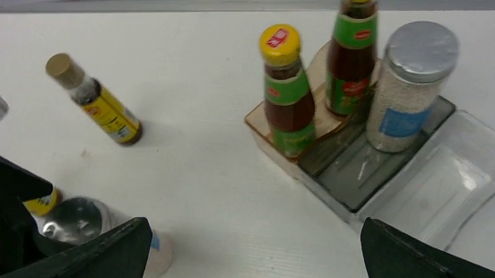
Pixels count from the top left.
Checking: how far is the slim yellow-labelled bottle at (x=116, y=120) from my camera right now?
The distance between the lens and the slim yellow-labelled bottle at (x=116, y=120) is 433 mm.
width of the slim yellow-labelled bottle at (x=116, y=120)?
The slim yellow-labelled bottle at (x=116, y=120) has a width of 36 mm.
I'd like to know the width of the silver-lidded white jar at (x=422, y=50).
Width-wise, the silver-lidded white jar at (x=422, y=50) comes in at 55 mm.
